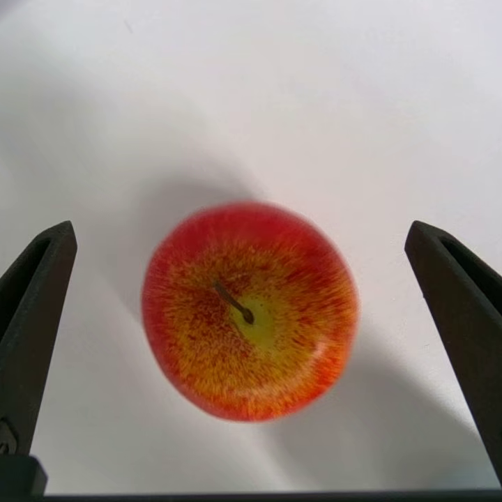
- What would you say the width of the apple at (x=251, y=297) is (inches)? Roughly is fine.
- I'd put it at 3 in.
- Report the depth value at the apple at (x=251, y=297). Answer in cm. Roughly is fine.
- 15 cm.
